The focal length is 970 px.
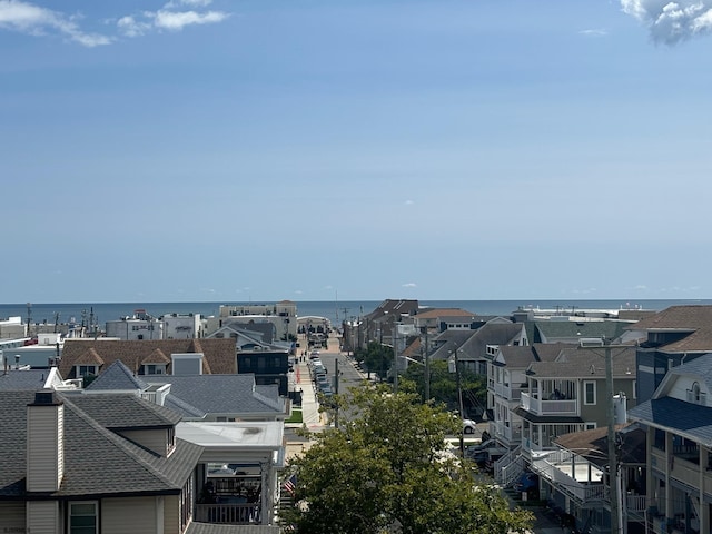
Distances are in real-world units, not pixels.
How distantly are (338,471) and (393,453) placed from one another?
231 cm

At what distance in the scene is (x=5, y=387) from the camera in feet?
176

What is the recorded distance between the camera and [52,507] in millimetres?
23547

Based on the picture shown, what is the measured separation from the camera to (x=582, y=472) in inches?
1858

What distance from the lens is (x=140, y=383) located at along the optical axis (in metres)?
46.8

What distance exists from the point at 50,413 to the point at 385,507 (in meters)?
9.00

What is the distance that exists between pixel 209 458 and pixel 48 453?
11.4m

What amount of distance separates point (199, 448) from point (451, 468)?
858 cm

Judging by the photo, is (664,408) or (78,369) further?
(78,369)

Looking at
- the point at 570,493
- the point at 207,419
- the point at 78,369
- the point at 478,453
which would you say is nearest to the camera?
the point at 570,493

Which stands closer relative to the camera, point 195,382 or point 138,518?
point 138,518

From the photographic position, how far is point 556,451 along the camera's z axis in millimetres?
51156

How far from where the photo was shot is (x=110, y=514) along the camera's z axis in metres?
24.2

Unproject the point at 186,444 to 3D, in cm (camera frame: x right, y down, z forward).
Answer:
(-553, 578, 3152)

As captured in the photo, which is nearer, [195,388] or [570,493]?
[570,493]

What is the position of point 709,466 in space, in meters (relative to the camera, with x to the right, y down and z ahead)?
(12.73, 7.20, 34.84)

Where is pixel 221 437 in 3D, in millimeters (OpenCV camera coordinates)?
(-4965, 6324, 35812)

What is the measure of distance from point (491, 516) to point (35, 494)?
1172 cm

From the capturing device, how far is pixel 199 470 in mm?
34094

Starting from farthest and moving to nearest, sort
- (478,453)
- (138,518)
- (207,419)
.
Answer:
(478,453)
(207,419)
(138,518)

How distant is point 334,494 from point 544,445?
33.1 meters

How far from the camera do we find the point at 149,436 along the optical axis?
90.7 feet

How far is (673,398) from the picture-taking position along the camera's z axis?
3900 cm
